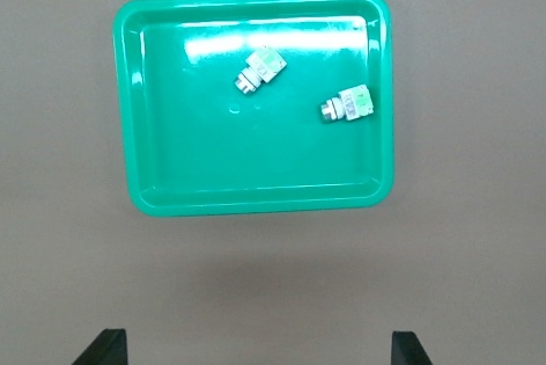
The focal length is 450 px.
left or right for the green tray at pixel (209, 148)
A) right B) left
B)
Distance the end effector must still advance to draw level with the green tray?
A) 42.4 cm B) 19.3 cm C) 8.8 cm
A)
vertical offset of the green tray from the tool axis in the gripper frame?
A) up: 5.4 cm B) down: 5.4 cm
A)
